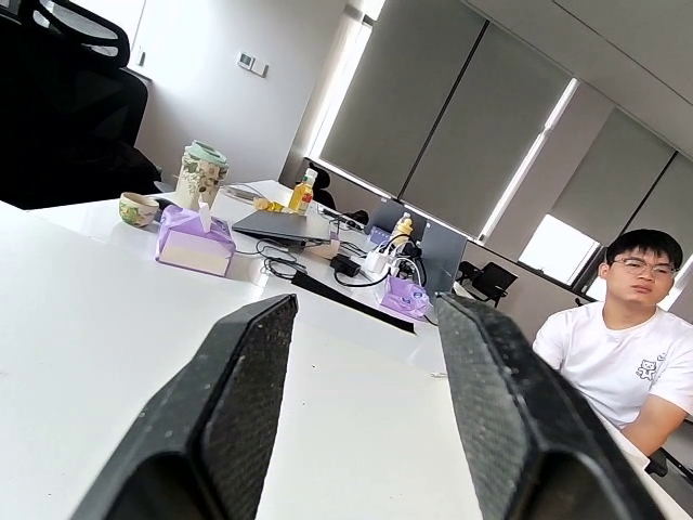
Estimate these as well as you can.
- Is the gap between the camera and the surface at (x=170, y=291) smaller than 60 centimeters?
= Yes
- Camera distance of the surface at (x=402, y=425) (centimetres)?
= 39.3
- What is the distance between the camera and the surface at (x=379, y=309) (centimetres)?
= 74.7
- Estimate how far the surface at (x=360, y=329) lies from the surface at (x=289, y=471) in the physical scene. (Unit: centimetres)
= 33.6
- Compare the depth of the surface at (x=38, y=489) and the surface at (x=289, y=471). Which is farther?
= surface at (x=289, y=471)
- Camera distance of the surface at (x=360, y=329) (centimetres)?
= 59.1
